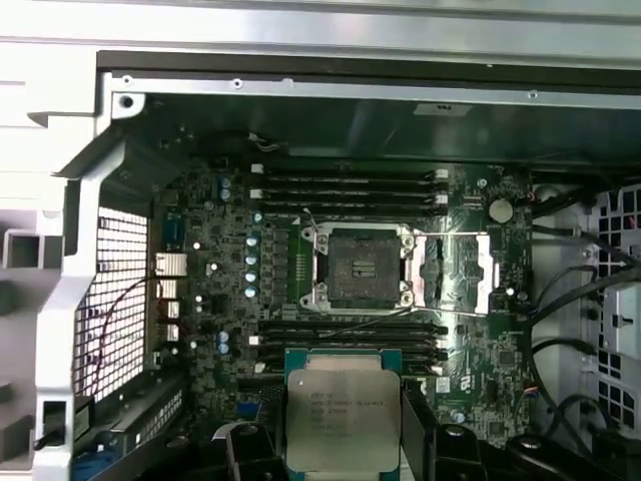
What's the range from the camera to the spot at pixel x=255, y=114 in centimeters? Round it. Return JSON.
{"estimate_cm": 23}
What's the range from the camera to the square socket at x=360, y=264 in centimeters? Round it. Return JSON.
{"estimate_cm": 33}
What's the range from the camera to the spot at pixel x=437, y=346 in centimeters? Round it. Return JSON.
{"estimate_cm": 31}
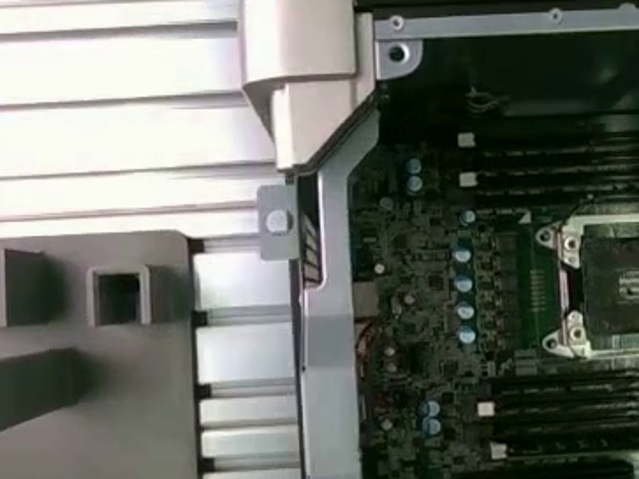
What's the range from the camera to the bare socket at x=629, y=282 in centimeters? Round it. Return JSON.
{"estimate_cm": 35}
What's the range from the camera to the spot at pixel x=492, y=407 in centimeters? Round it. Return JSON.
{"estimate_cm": 34}
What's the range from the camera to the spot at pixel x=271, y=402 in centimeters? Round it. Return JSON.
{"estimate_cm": 38}
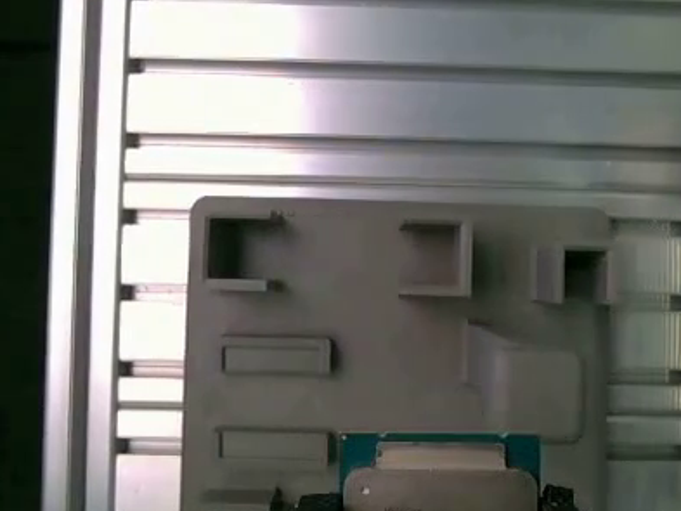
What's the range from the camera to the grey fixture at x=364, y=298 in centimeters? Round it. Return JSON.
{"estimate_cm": 36}
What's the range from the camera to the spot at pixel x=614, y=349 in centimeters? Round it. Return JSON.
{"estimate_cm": 35}
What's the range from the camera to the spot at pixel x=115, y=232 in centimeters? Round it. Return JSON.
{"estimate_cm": 37}
